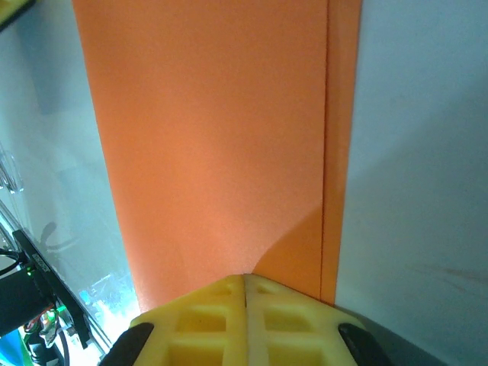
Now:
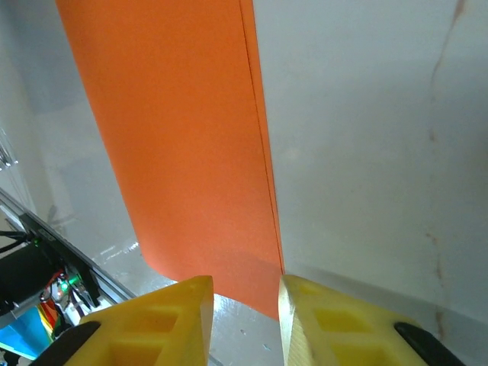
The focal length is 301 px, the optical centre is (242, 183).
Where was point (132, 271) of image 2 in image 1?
hidden
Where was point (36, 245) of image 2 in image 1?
[29, 273]
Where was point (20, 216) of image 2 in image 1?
[14, 232]
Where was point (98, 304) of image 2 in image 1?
[86, 347]
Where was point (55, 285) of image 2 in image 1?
[42, 315]
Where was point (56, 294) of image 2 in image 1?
[42, 323]
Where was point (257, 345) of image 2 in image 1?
out of view
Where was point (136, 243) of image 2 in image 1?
hidden
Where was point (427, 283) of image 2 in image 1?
out of view
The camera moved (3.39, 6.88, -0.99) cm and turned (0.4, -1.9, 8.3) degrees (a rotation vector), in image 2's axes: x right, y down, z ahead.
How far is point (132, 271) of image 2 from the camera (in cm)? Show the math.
Match in image 1: hidden, so can't triangulate
Depth ≈ 23.2 cm
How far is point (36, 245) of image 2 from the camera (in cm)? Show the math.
Match in image 1: (29, 273)
Lens distortion: small
With the camera's turn undone = (29, 273) rotated by (-0.4, 1.9, -8.3) degrees = (58, 302)
Parallax in y = 302 − 245 = 57 px
Pixels from centre = 302 − 183 = 119 px
Depth = (focal length × move down − pixels from centre × move ahead) / parallax = (301 × 6.88 − 119 × (-0.99)) / 57 = (2070.88 − (-117.81)) / 57 = 2188.69 / 57 = 38.4 cm
